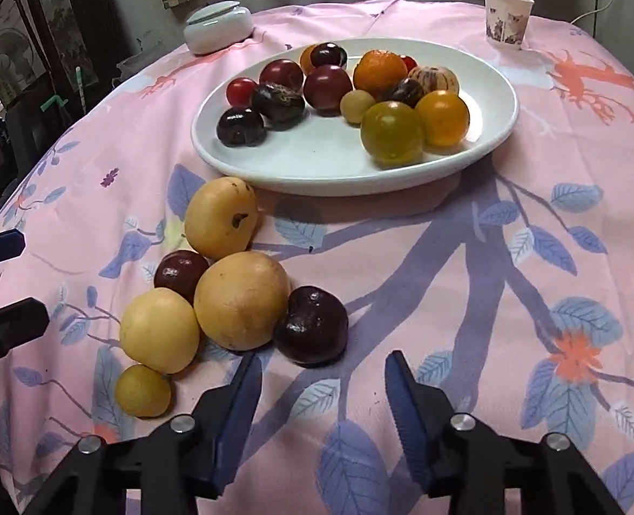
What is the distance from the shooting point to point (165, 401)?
0.425ft

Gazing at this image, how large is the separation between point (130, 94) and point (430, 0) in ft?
3.204

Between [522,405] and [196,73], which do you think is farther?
[196,73]

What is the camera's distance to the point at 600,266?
0.426 feet

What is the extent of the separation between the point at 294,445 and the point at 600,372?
137 mm

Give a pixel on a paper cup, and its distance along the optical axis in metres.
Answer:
[507, 18], 0.296 metres

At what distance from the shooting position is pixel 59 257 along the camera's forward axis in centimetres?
22.9

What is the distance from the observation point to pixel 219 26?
479mm

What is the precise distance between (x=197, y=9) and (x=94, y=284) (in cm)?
145.7

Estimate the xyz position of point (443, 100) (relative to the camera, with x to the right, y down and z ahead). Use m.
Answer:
(0.077, -0.098, 0.178)

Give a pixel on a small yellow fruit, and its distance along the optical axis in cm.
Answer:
(143,391), 12.3 cm

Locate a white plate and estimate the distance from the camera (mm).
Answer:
(307,156), 222 mm

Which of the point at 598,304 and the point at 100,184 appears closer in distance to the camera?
the point at 598,304

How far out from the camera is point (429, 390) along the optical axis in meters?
0.087

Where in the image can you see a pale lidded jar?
[218, 27]

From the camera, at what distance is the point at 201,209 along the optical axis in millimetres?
165

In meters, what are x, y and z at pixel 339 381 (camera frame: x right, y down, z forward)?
(0.009, 0.051, 0.131)

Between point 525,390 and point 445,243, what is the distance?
0.274 ft

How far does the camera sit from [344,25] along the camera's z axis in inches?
17.93

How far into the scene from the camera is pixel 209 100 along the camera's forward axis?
260 millimetres

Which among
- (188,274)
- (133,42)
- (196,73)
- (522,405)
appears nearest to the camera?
(522,405)
